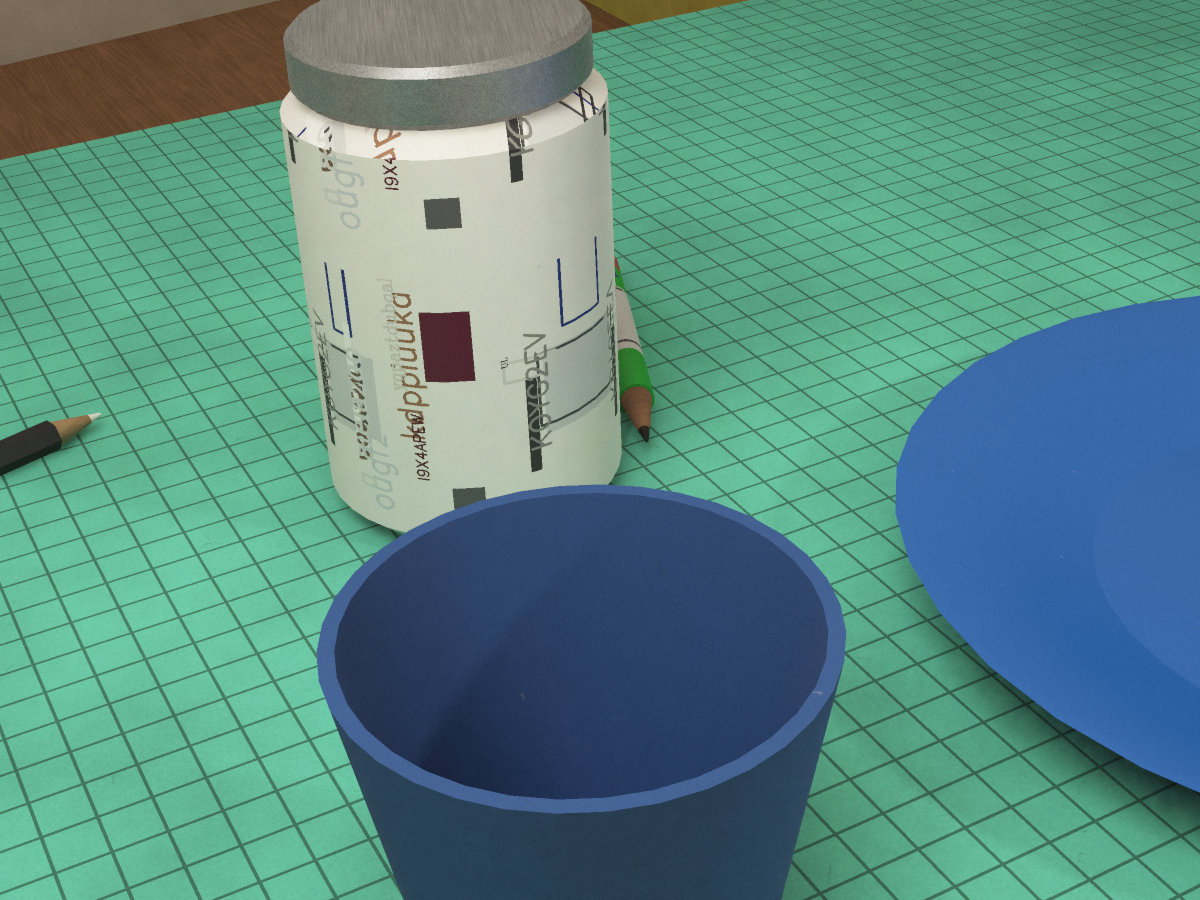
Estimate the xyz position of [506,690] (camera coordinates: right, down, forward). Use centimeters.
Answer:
(-1.8, 4.7, 34.6)

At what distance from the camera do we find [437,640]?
33.2 centimetres

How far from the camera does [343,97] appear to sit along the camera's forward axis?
0.40 m

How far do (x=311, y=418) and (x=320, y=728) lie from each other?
14.2 centimetres

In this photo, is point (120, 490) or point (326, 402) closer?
point (326, 402)

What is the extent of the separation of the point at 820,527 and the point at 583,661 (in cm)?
13.3

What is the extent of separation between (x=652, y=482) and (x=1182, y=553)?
5.53 inches

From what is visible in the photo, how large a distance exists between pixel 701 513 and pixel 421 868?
0.09 meters

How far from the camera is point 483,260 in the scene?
41.4 cm

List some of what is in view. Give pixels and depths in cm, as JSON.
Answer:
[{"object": "jar", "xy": [455, 248], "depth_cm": 41.1}]

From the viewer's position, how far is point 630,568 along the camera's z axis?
1.112 feet

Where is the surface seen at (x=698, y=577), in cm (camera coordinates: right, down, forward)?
(1.9, 2.4, 33.4)

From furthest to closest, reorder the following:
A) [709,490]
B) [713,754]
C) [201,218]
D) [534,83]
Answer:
[201,218]
[709,490]
[534,83]
[713,754]

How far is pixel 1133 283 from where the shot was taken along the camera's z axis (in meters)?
0.58

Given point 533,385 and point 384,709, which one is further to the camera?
point 533,385

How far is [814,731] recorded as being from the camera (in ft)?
0.92

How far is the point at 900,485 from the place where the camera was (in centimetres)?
43.8

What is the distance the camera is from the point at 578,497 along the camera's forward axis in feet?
1.10
